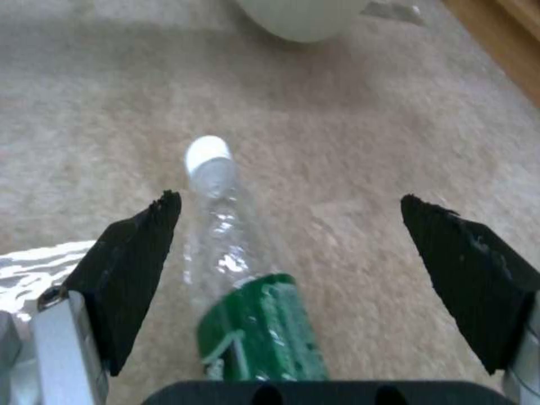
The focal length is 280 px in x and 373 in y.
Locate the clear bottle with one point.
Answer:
(236, 270)

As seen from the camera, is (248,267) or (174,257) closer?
(248,267)

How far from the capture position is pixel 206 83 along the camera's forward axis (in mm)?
285

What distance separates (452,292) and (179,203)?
4.25 inches

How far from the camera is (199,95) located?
0.273 meters

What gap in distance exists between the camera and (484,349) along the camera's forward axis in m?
0.080

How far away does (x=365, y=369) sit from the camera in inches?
7.45

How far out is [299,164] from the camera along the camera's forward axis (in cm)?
26.6

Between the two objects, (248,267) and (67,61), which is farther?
(67,61)

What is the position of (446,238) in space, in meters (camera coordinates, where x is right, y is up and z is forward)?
(0.061, -0.009, 0.095)

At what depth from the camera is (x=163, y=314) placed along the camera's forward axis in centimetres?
17.2

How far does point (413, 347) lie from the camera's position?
20.7 centimetres

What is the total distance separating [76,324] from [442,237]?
0.363ft

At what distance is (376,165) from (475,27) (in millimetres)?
482

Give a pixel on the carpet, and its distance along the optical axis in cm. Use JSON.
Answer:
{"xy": [365, 141], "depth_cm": 31.2}

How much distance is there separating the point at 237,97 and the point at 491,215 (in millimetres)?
302

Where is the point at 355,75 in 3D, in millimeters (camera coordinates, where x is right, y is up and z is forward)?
(117, 132, 376)

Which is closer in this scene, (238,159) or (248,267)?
(248,267)

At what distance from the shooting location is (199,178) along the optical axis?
0.180m
